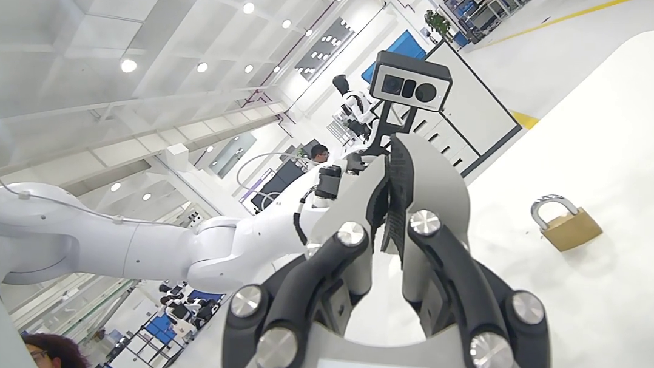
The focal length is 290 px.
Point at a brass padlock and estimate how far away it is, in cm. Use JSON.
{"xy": [573, 229], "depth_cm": 26.7}
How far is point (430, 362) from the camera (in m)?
0.056
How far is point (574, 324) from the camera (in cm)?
22.2
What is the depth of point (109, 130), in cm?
398.8
